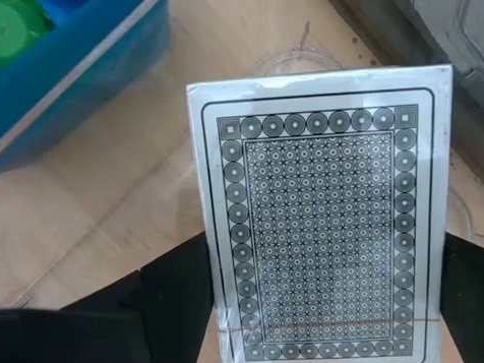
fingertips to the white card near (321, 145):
3.8 centimetres
